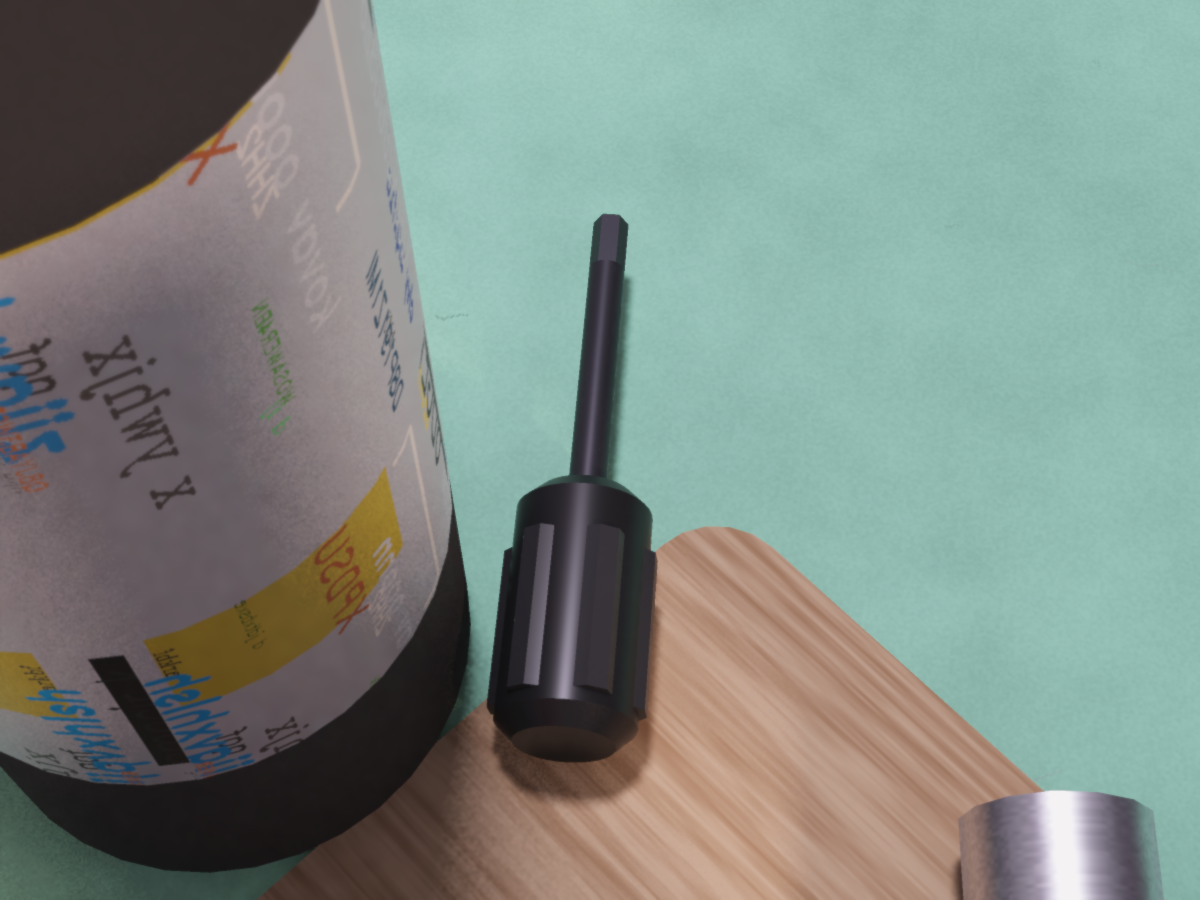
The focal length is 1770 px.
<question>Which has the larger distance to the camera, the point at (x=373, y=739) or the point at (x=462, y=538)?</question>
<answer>point at (x=462, y=538)</answer>
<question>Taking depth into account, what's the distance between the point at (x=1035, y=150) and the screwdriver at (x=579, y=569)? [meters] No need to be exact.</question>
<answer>0.13</answer>
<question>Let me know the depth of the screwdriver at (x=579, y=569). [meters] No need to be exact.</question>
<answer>0.26</answer>
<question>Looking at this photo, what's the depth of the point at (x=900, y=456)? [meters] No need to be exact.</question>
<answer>0.29</answer>
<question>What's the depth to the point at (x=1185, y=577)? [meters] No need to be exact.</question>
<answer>0.28</answer>
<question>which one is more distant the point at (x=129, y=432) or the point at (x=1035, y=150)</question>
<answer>point at (x=1035, y=150)</answer>
